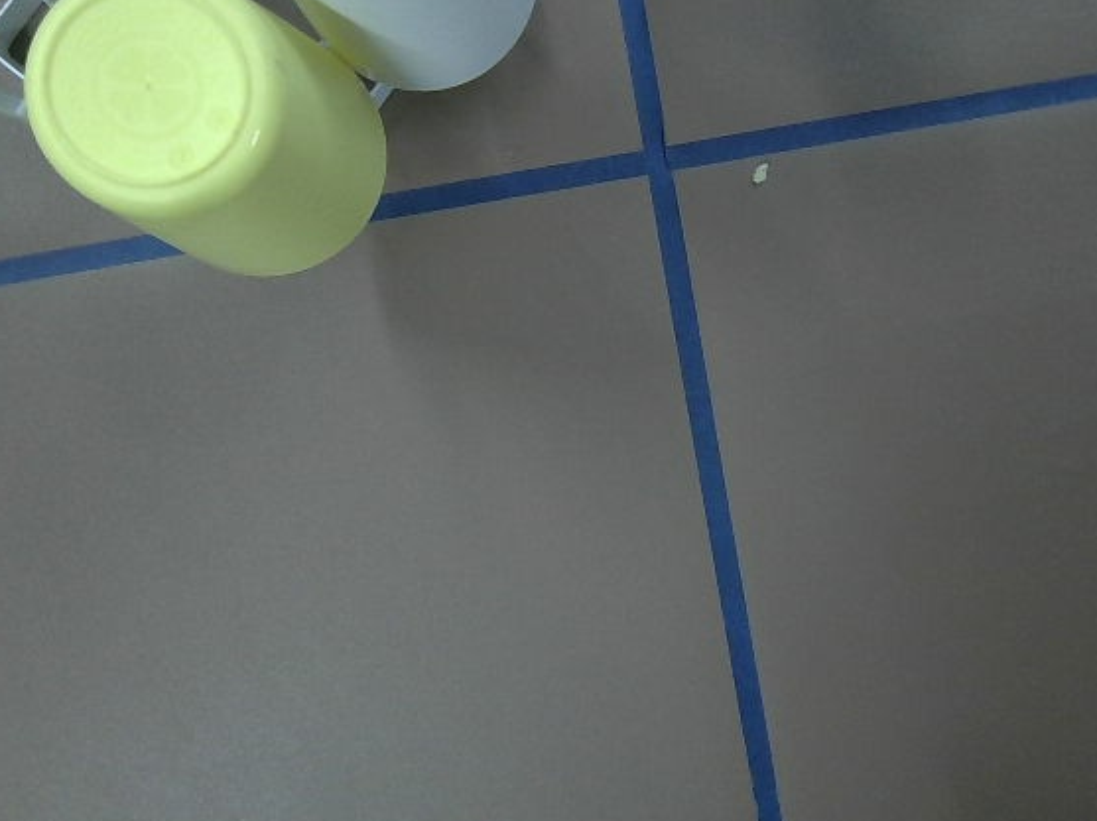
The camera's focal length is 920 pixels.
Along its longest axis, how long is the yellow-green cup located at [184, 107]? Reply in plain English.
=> At full length, the yellow-green cup located at [184, 107] measures close to 10 cm.
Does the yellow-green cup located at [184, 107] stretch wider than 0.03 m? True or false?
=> True
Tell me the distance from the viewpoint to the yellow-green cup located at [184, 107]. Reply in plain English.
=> The yellow-green cup located at [184, 107] sits 20 cm from the camera.
